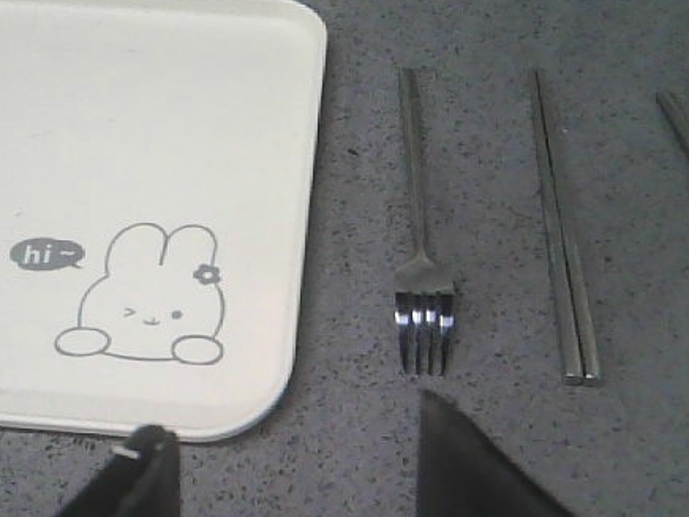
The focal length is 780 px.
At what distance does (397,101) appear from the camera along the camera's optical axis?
1.320 ft

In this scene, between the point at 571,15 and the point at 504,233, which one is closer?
the point at 504,233

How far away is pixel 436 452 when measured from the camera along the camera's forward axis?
10.4 centimetres

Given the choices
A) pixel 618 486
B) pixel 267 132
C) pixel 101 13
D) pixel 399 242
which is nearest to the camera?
pixel 618 486

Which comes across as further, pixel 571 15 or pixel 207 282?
pixel 571 15

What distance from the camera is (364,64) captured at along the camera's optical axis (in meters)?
0.419

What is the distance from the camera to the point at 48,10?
17.00 inches

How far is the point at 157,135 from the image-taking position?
377 millimetres

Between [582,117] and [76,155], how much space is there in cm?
25.0

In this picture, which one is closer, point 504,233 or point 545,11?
point 504,233

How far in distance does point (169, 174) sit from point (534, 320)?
0.176m

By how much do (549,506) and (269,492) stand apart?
0.200 m

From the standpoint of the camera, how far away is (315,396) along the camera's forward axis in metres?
0.298

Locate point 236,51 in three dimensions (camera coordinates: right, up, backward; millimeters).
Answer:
(-58, 112, -418)

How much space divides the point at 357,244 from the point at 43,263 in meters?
0.136

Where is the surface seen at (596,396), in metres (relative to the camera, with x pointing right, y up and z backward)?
(0.095, -0.052, -0.305)

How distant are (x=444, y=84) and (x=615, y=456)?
20.7 centimetres

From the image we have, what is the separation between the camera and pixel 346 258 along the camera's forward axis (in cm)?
33.9

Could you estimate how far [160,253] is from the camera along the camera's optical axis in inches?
13.14

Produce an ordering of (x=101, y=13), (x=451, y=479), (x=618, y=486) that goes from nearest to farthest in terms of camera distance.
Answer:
(x=451, y=479), (x=618, y=486), (x=101, y=13)

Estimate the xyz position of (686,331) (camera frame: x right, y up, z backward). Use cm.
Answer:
(13.7, -2.9, -32.6)

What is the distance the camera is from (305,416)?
0.292 metres

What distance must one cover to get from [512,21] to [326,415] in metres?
0.266
